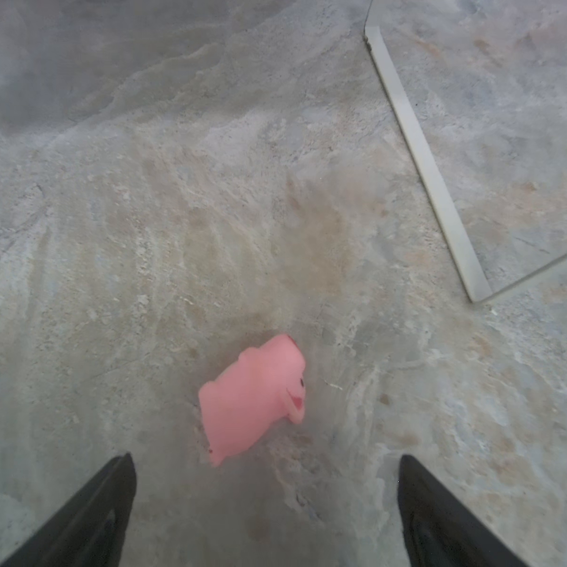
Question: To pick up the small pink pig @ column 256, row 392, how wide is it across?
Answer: 2.5 cm

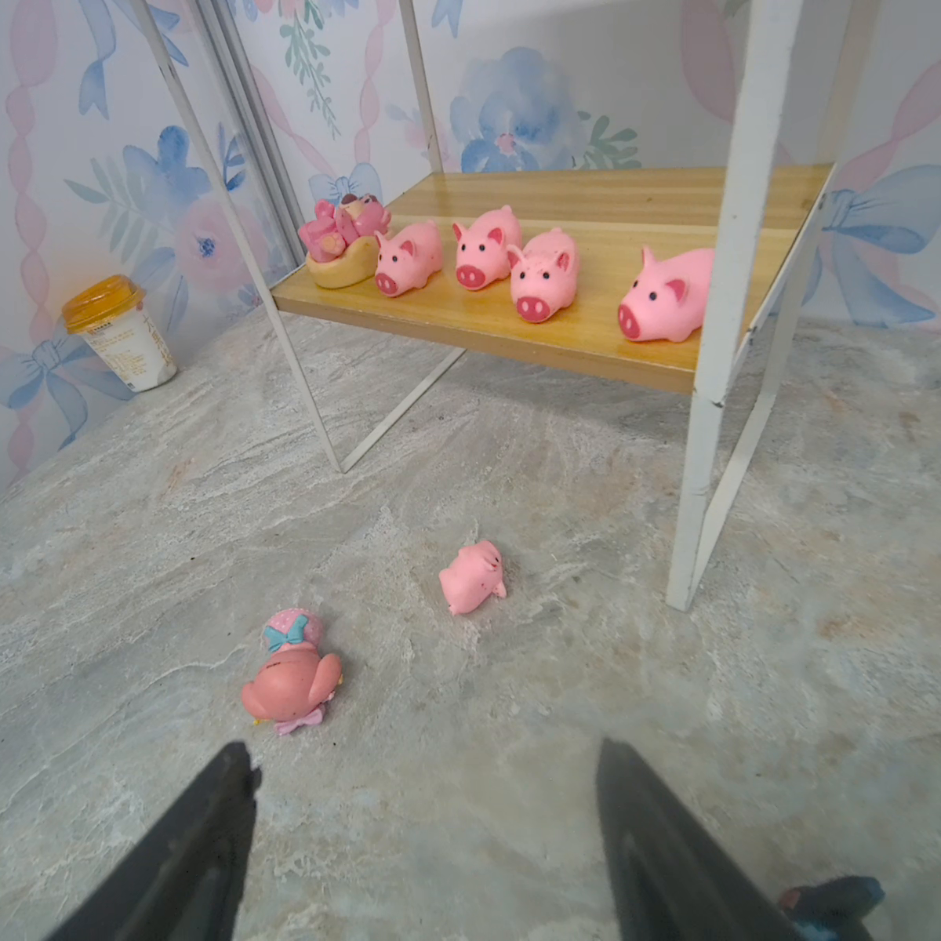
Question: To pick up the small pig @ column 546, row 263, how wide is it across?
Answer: 3.3 cm

